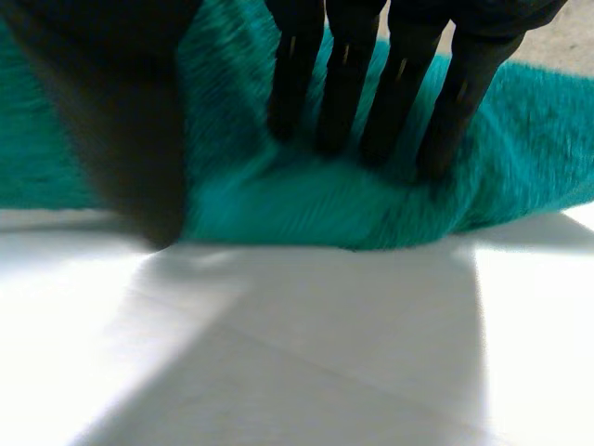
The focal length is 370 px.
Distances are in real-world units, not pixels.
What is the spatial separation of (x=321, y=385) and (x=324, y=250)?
5.9 cm

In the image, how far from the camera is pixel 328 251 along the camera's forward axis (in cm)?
17.1

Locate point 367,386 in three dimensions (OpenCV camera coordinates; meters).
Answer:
(0.028, 0.063, 0.139)

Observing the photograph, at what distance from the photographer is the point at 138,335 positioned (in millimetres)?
146

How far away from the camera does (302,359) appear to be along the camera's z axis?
0.144m

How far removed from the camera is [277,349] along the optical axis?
0.145 metres

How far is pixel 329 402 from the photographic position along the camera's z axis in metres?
0.135

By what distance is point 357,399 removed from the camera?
136 mm

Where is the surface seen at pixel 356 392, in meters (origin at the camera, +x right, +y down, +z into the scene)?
(0.024, 0.065, 0.137)

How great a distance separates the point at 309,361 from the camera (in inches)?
5.63

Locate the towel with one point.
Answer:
[297, 209]

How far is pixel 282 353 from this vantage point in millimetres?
144
